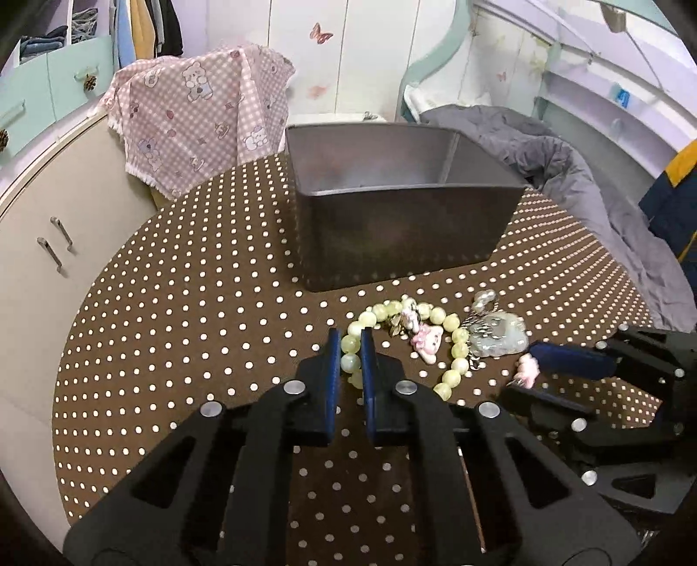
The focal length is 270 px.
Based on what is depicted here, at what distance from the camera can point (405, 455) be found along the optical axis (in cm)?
9.9

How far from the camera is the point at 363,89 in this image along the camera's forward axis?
129.1 cm

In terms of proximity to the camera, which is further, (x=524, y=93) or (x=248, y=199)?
(x=524, y=93)

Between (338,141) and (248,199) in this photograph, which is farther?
(248,199)

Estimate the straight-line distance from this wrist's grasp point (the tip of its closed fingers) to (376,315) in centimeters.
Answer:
2.0

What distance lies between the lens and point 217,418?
0.202 ft

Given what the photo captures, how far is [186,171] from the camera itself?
0.73m

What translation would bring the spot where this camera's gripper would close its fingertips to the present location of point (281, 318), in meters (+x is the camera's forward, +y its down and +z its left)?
(0.013, -0.008, 0.037)

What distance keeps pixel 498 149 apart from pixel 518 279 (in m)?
1.06

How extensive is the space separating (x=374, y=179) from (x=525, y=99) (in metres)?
2.07

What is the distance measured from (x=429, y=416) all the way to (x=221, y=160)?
885mm

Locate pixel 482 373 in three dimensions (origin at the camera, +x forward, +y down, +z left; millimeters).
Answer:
(127, 57, -73)

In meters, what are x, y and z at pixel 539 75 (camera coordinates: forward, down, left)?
(1.199, -1.425, -1.397)

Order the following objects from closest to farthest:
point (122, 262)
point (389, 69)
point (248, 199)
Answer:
point (122, 262), point (248, 199), point (389, 69)

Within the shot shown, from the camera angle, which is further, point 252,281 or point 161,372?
point 252,281

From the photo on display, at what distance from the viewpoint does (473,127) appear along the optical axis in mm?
1057

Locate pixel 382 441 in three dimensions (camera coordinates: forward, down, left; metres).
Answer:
(0.065, 0.049, -0.009)

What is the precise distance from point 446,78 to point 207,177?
1447 millimetres

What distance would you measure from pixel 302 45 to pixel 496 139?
1.08 m

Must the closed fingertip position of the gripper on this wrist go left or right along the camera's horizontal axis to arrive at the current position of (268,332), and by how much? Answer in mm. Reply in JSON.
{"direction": "left", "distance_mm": 43}

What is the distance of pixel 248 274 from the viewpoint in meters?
0.16

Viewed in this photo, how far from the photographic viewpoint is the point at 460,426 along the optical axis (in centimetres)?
6.5

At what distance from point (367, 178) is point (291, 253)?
90 millimetres

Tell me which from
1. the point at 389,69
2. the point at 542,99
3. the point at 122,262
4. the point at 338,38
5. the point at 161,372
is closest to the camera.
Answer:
the point at 161,372

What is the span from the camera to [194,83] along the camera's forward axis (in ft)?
1.79

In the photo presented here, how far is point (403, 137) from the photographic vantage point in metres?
0.19

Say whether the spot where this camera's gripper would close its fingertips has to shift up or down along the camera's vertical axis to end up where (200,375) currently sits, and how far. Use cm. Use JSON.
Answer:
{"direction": "down", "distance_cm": 1.9}
